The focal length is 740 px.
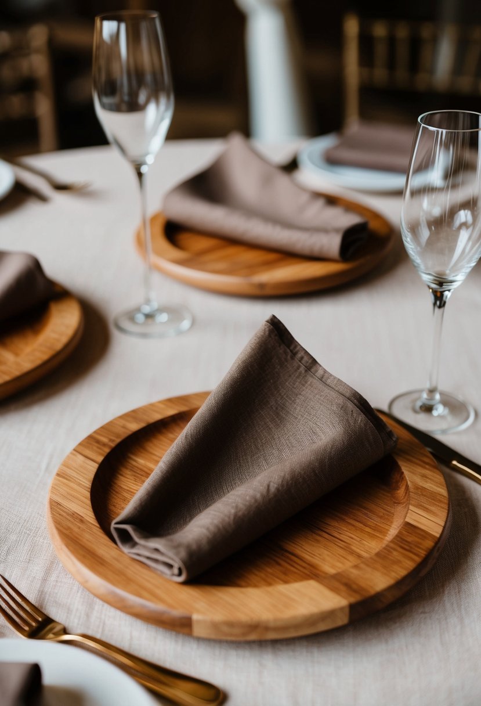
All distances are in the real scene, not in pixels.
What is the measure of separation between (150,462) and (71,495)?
0.27 feet

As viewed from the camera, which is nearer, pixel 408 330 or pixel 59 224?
pixel 408 330

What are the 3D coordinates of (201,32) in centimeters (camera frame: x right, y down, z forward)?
(-20, -161, 374)

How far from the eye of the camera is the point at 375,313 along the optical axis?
0.86 m

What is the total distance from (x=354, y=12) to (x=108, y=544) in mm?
3578

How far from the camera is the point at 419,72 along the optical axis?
3.41 metres

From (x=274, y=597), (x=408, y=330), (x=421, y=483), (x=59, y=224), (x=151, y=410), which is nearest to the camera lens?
(x=274, y=597)

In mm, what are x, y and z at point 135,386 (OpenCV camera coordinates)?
(-103, 33, 730)

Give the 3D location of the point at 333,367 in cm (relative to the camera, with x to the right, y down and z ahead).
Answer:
(9, 1, 76)

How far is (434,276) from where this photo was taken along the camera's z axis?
0.63m

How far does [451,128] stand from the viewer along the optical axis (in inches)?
24.8

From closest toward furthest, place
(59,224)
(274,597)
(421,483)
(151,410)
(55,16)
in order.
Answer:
(274,597), (421,483), (151,410), (59,224), (55,16)

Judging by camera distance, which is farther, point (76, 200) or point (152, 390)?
point (76, 200)

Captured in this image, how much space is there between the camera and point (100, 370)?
76 cm

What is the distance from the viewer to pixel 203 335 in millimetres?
821

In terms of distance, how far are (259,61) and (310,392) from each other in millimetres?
2213

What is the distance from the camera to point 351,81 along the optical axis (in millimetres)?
1928

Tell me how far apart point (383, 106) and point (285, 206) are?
2.80m

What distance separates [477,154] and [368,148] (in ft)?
2.25

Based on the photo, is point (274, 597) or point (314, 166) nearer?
point (274, 597)

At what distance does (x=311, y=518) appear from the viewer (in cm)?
53

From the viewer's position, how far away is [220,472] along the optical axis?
537mm

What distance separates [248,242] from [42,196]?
41 centimetres
